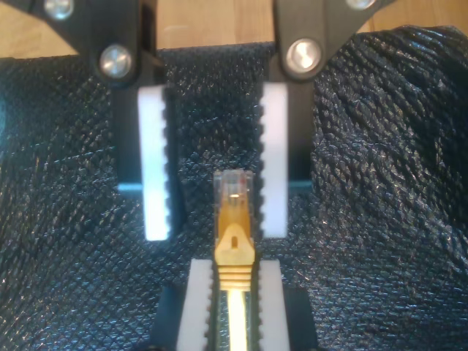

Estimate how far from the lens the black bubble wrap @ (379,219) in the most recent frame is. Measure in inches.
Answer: I'd say 17.1 inches.
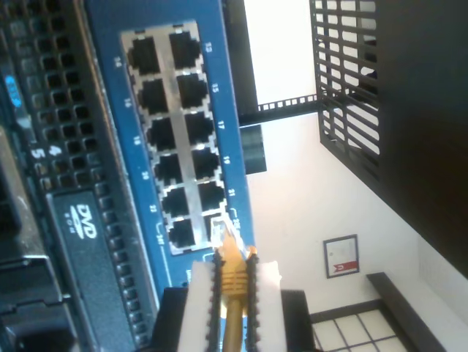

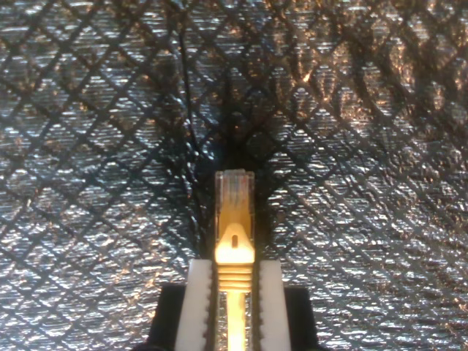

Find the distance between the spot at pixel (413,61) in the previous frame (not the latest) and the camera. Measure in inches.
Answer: That's 12.9 inches.
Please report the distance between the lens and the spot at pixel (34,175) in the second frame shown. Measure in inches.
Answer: 5.9 inches from the camera.
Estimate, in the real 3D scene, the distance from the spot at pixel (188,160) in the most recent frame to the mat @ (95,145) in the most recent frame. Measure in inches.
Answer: Best guess: 1.0 inches.
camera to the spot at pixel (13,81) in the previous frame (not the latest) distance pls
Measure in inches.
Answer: Looks like 5.3 inches.
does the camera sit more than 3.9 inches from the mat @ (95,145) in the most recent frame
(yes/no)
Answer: yes
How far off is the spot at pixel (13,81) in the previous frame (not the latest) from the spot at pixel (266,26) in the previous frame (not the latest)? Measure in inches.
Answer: It's about 112.5 inches.
